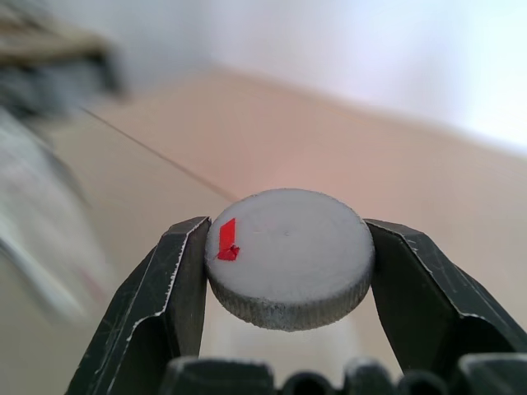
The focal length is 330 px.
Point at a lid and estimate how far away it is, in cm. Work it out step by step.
Location: (288, 255)
Opposite edges: (205, 260), (373, 260)
Size in the image = 373 − 205 = 168 px
Real size ≈ 4.4 cm
Distance from the camera = focal length × real size ÷ size in the image = 330 × 4.4 ÷ 168 = 8.6 cm
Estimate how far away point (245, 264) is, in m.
0.083
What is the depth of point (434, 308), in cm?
6.3
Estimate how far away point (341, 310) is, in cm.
7.7
